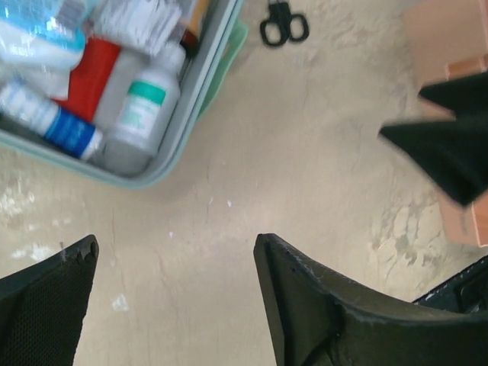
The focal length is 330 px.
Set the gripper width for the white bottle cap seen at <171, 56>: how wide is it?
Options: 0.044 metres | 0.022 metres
0.022 metres
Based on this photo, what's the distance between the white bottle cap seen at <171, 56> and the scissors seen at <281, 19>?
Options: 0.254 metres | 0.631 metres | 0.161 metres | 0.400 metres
0.161 metres
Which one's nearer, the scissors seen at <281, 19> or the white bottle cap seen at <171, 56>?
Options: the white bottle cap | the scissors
the white bottle cap
